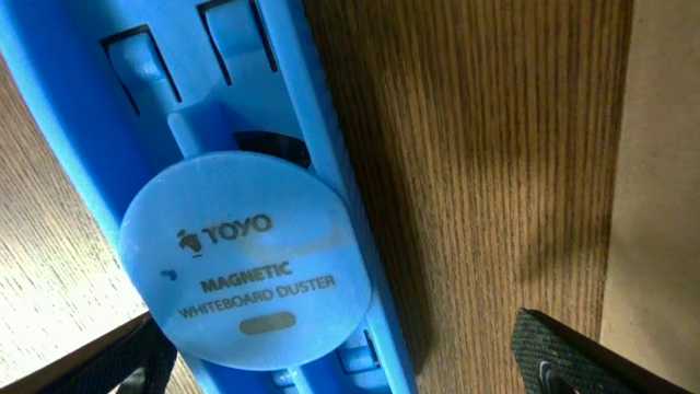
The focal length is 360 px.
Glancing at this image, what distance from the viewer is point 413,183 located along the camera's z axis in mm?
97

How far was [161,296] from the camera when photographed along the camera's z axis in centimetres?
7.5

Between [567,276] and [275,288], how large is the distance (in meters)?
0.089

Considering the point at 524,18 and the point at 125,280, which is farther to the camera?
the point at 125,280

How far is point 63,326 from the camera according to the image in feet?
0.380

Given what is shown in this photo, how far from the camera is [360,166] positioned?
94 mm

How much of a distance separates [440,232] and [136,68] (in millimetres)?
86

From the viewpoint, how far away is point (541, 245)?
0.340 feet

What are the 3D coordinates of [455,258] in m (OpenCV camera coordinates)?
(0.032, 0.019, 0.106)

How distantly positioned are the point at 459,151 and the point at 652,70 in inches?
1.79

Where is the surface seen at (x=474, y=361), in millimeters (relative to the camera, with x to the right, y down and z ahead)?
(44, 57, 121)

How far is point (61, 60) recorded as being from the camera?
0.228ft

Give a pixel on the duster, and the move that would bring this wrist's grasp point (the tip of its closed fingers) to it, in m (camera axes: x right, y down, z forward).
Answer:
[246,234], offset (-0.020, -0.027, -0.025)

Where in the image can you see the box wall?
[667,164]

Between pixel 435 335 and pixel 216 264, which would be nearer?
pixel 216 264

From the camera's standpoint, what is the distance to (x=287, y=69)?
0.213 feet

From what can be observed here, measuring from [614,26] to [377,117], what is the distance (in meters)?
0.058

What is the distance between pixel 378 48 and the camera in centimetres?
8.4

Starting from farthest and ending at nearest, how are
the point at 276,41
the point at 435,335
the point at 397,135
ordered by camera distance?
the point at 435,335
the point at 397,135
the point at 276,41
